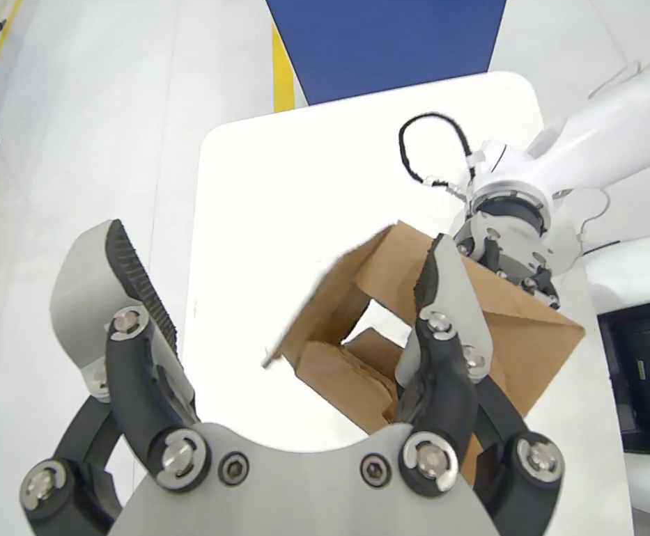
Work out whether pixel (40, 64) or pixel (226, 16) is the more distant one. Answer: pixel (40, 64)
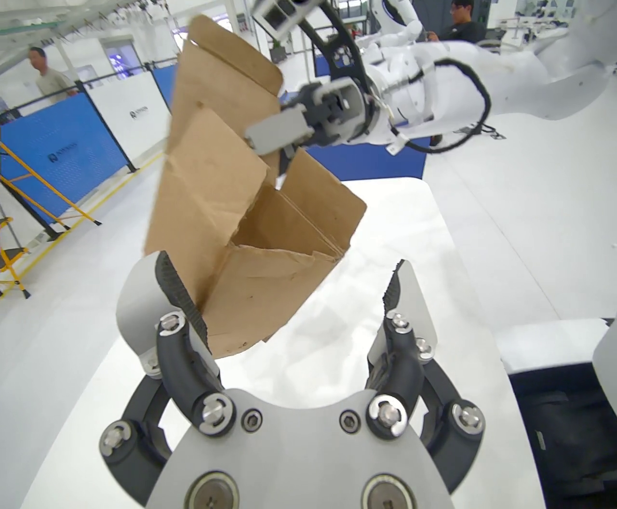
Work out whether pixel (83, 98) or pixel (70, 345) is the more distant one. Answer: pixel (83, 98)
